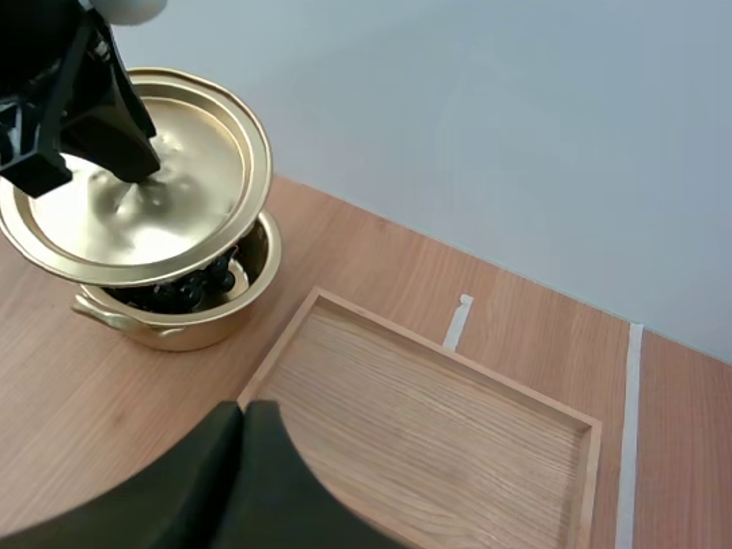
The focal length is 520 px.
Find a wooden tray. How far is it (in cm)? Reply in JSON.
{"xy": [468, 465], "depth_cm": 38.9}
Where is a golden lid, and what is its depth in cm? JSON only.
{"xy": [109, 231], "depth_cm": 31.3}
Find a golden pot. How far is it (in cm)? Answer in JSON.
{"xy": [196, 330], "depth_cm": 39.7}
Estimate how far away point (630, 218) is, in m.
0.442
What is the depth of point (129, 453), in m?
0.371
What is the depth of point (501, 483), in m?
0.383
